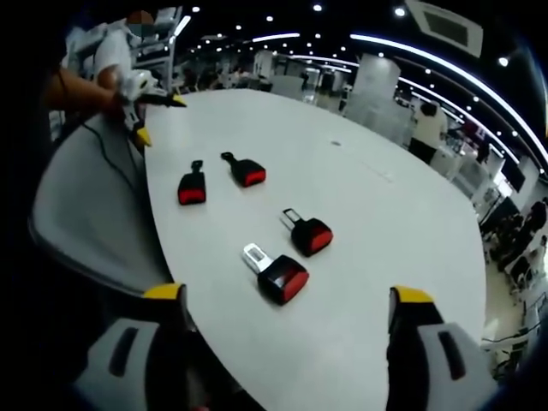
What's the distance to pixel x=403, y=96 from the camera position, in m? 3.281 m
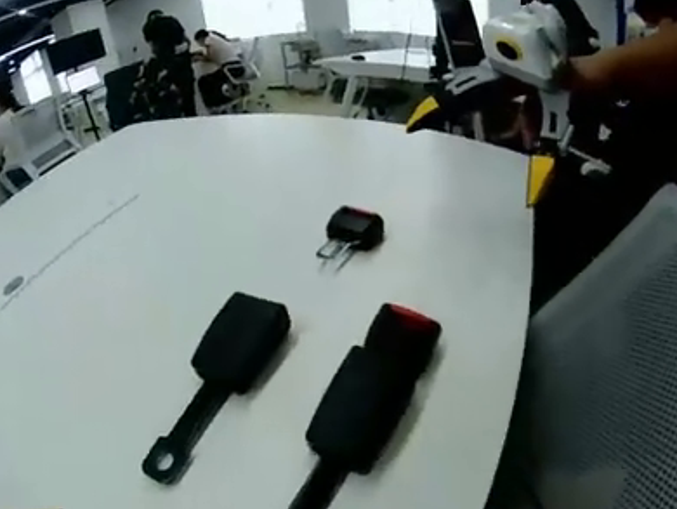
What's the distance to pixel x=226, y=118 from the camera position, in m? 0.804 m
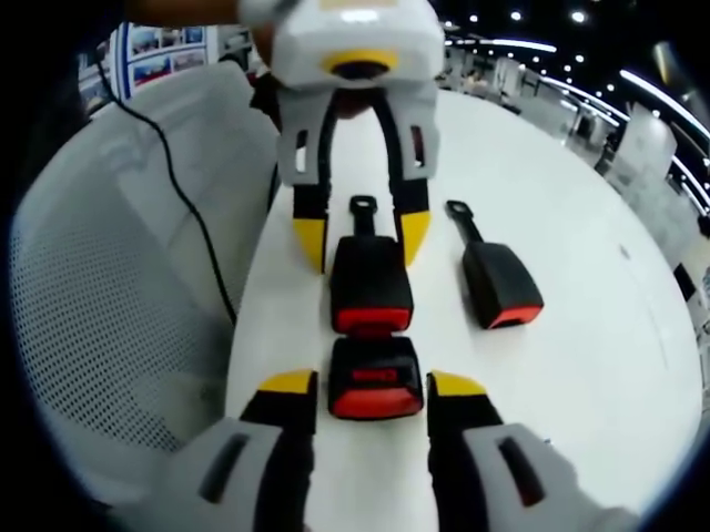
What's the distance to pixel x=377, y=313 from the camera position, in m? 0.130 m
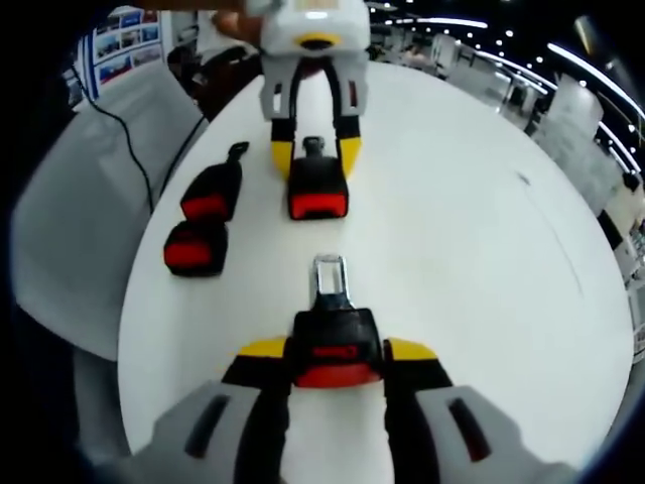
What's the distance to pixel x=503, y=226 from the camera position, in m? 0.203 m
